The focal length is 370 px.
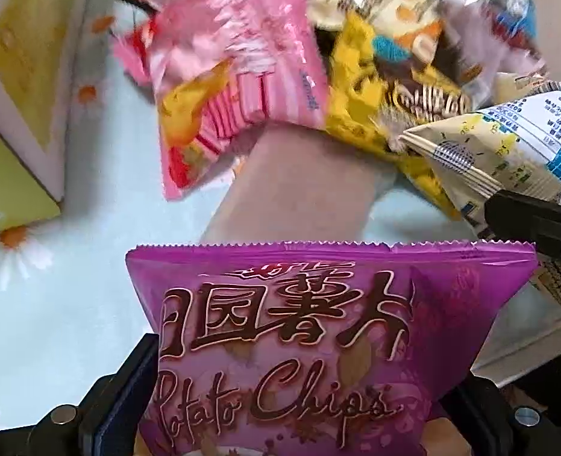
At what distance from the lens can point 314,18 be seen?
21.7cm

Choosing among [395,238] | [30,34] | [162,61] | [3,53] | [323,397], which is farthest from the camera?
[395,238]

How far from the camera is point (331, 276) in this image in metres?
0.074

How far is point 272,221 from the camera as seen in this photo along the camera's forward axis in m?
0.199

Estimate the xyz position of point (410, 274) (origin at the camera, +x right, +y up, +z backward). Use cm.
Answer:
(2.6, -0.9, -7.0)

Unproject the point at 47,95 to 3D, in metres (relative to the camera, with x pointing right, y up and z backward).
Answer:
(-0.128, 0.074, -0.165)

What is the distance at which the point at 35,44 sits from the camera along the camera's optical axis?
0.143m

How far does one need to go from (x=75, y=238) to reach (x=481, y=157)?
202mm

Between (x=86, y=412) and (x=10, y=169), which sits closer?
(x=86, y=412)

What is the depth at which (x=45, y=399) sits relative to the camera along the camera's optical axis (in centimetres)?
15.2

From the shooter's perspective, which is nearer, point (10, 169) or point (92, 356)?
point (10, 169)

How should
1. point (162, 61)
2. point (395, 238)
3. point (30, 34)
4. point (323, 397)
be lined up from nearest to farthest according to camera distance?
point (323, 397) < point (30, 34) < point (162, 61) < point (395, 238)

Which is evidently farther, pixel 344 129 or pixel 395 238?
pixel 395 238

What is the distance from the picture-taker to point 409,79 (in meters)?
0.198

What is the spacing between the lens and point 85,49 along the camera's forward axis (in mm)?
224

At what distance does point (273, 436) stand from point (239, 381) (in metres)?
0.013

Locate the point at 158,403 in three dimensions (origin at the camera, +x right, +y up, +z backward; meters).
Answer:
(-0.027, -0.039, -0.073)

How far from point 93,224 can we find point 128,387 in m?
0.134

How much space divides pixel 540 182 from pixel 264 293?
0.110 meters

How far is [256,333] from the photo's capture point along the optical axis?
7.2 cm

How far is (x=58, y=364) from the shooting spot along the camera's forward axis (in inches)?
6.32

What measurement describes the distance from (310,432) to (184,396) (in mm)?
28

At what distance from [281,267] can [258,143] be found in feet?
0.474
